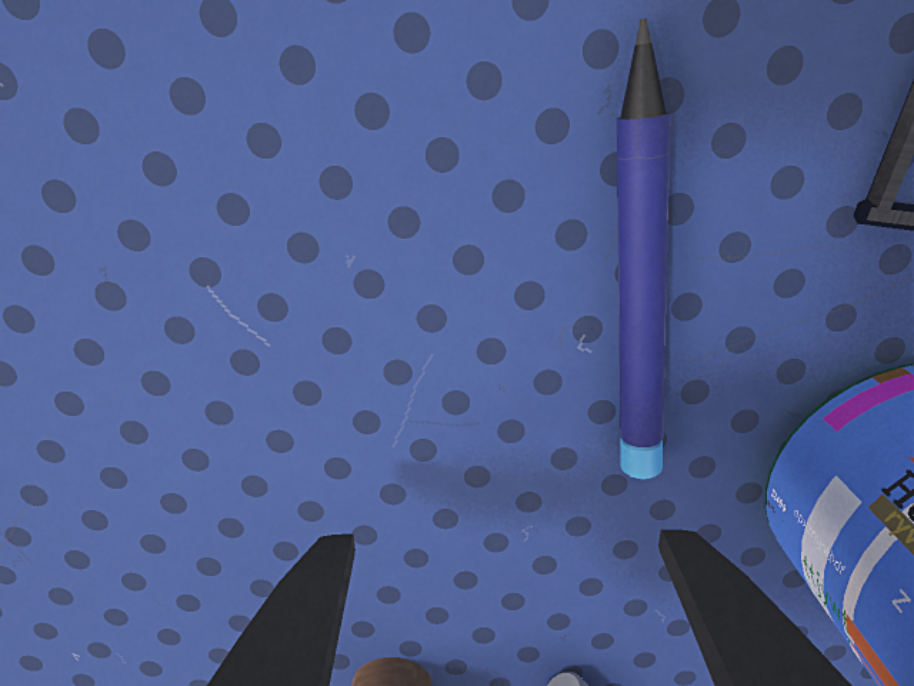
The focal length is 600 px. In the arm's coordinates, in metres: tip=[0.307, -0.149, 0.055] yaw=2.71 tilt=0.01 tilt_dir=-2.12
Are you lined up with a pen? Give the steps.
Pen: pixel (641, 260)
Going straight down, the gripper lands at: (497, 462)
Offset right in the image: about 0.027 m
Offset up in the image: about 0.056 m
Image right, in the arm's axes = (cos(yaw), sin(yaw)) = (cos(2.71), sin(2.71)) = (-0.908, 0.418)
Image up, in the arm's axes = (-sin(yaw), cos(yaw)) = (-0.418, -0.908)
Move = offset right * image right + offset up * image up = 0.027 * (-0.908, 0.418) + 0.056 * (-0.418, -0.908) = (-0.048, -0.040) m
Goal = tip + move = (0.307, -0.149) + (-0.048, -0.040) = (0.259, -0.189) m
Length of the move = sqrt((-0.048)^2 + (-0.040)^2) = 0.062 m
Lined up (within 0.02 m)? 0.062 >= 0.02, so no
